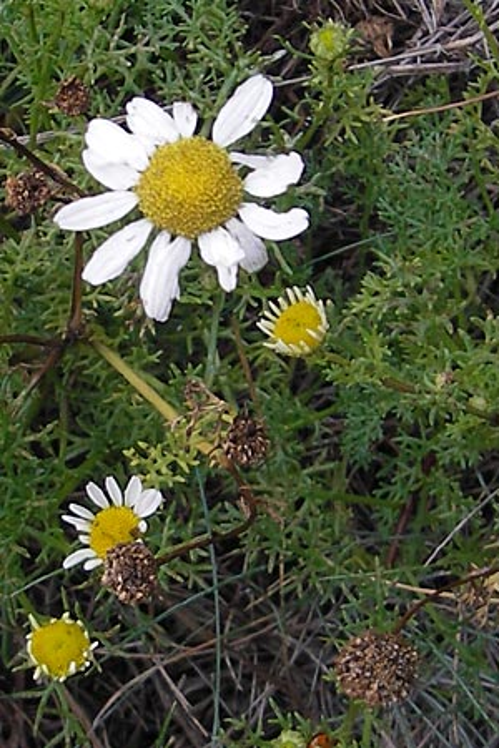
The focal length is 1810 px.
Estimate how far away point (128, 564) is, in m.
0.225
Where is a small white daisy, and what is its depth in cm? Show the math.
Position in the image: (182, 195)
Edge pixels: (62, 228), (298, 155)
Size in the image = sqrt((298 - 62)^2 + (228 - 155)^2) = 247 px
Actual size ≈ 3.1 cm
Depth = focal length * actual size / size in the image = 1810 * 3.1 / 247 = 22.7 cm
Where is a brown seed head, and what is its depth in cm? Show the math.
Position in the image: (376, 669)
Edge pixels: (335, 669), (416, 667)
Size in the image = sqrt((416 - 335)^2 + (669 - 667)^2) = 81 px
Actual size ≈ 1.0 cm
Depth = focal length * actual size / size in the image = 1810 * 1.0 / 81 = 22.3 cm
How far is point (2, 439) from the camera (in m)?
0.260
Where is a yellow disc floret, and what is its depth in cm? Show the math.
Position in the image: (190, 188)
Edge pixels: (140, 201), (237, 175)
Size in the image = sqrt((237 - 140)^2 + (201 - 175)^2) = 100 px
Actual size ≈ 1.2 cm
Depth = focal length * actual size / size in the image = 1810 * 1.2 / 100 = 21.7 cm
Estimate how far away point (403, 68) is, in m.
0.286
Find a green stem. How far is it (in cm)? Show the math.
Position in the image: (143, 389)
Edge pixels: (90, 339), (212, 452)
Size in the image = sqrt((212 - 90)^2 + (452 - 339)^2) = 166 px
Actual size ≈ 2.2 cm
Depth = focal length * actual size / size in the image = 1810 * 2.2 / 166 = 24.0 cm
